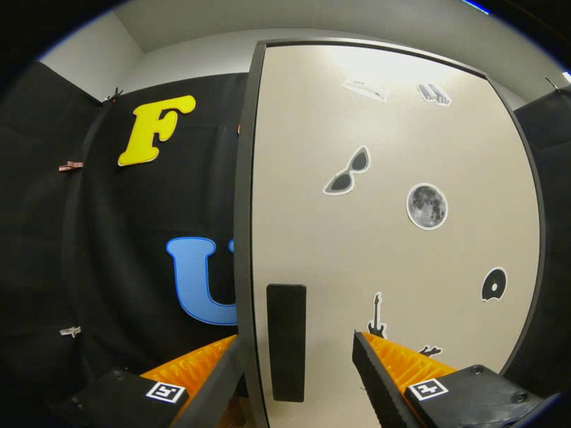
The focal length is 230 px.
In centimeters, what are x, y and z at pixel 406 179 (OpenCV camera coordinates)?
(11.7, -4.1, 20.5)

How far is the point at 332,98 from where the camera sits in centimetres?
22.0

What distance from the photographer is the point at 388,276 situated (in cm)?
19.2

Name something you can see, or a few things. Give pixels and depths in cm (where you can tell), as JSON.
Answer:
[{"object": "black handle", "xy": [286, 343]}, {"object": "closed cabinet door", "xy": [400, 258], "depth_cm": 19.4}]

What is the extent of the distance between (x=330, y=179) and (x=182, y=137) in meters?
0.71

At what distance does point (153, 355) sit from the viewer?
571 mm

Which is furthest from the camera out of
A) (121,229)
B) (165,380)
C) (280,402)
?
(121,229)

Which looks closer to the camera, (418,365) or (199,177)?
(418,365)

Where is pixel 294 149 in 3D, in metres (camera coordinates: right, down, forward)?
(0.008, -0.070, 0.211)

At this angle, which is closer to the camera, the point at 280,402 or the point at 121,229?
the point at 280,402

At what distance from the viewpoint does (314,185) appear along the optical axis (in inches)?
8.11

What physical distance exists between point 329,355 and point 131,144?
3.113 ft

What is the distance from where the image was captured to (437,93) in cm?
22.1

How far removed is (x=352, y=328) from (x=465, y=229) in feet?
0.56

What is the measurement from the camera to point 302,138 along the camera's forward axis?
21.3 cm

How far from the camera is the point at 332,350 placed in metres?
0.18

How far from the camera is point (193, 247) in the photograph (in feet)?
2.14

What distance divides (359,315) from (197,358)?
149mm
